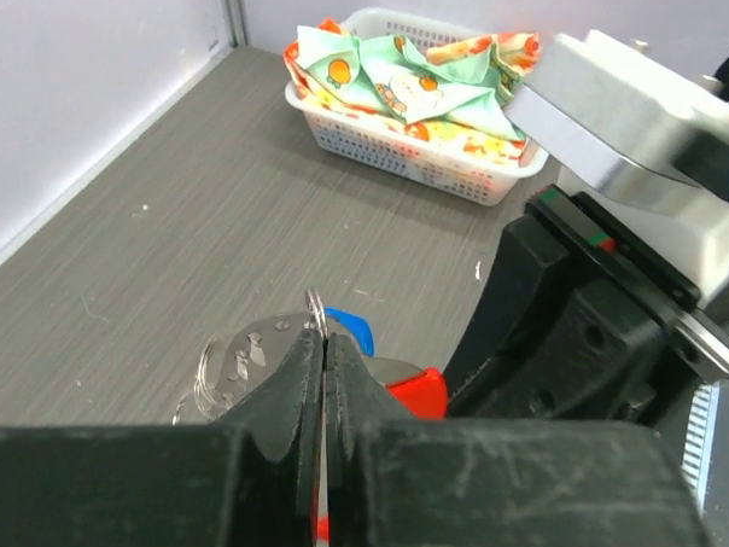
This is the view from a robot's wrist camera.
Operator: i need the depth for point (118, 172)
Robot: About 750 millimeters
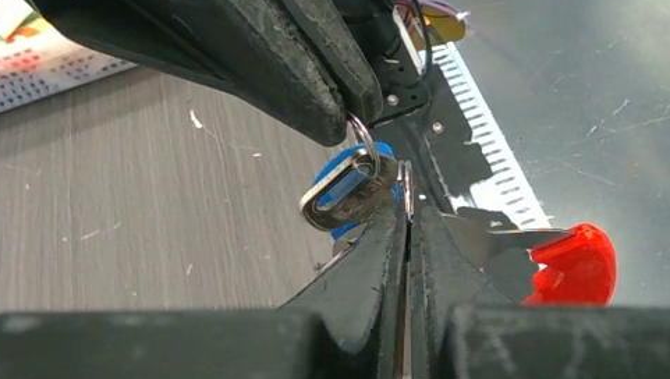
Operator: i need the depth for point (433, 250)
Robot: About 109 millimeters
